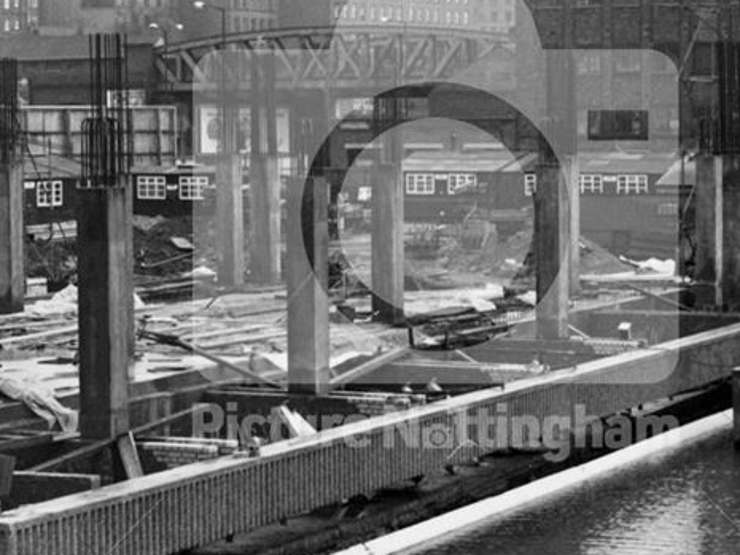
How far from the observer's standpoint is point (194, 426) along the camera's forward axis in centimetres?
2527

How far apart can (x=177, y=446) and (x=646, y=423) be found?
42.4 ft

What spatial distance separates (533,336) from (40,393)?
1131cm

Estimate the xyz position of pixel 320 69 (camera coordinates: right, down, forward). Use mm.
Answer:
(-1117, -4721, 42513)

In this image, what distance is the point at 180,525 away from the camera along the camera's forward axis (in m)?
20.1

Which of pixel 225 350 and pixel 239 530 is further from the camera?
pixel 225 350

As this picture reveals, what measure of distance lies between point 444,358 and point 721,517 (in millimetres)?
7526

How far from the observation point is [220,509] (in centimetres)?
2073

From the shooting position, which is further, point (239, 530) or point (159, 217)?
point (159, 217)

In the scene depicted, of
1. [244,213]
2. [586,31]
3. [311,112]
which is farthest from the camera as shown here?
[586,31]

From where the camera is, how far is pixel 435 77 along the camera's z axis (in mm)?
43143

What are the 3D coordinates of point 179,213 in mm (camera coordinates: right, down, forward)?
(-6808, -2276, 67306)

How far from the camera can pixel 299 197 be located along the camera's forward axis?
2905 centimetres

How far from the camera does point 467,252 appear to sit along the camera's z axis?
59.3 m

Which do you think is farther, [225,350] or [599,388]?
[225,350]

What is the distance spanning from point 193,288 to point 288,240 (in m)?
23.8

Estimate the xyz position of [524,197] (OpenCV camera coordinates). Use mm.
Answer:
(5357, -2761, 65050)

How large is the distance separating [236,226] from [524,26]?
21.8 metres

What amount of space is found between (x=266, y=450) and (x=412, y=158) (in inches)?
1982

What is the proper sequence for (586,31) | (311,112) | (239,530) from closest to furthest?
1. (239,530)
2. (311,112)
3. (586,31)

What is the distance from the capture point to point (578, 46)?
70.2 m

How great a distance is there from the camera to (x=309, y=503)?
73.6 feet

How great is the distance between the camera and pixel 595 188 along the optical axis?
61532 mm
